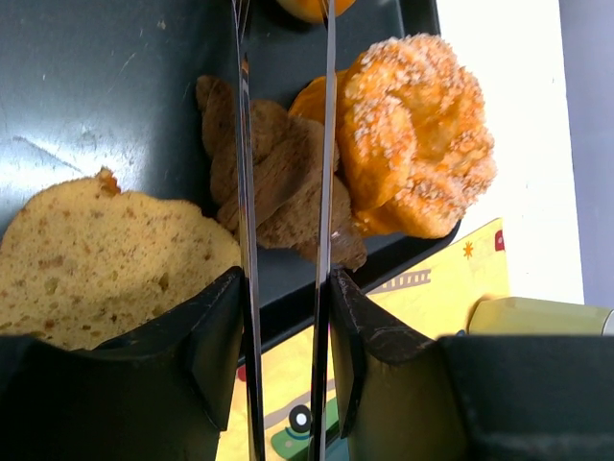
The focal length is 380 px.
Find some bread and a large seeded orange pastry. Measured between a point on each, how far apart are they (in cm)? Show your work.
Bread: at (97, 258), depth ≈ 15.3 cm
Large seeded orange pastry: at (414, 139), depth ≈ 18.1 cm
Gap across the image ≈ 14.9 cm
Depth gap = 18.1 − 15.3 = 2.8 cm
Distance = √(gap across the image² + depth gap²) = √(14.9² + 2.8²) = 15.2 cm
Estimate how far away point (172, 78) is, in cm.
19.3
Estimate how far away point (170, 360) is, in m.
0.066
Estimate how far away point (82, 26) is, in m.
0.169
